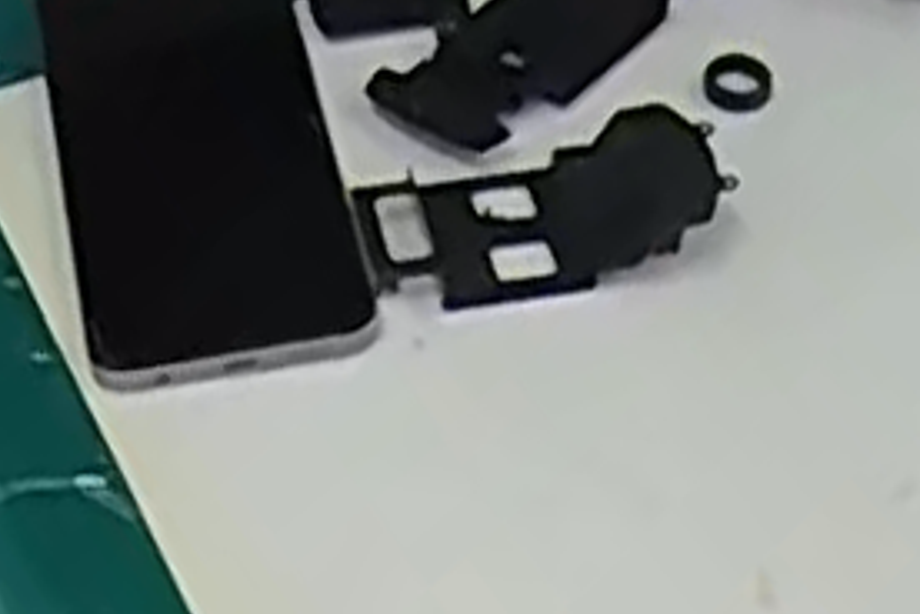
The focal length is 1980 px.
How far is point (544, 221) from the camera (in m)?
0.516
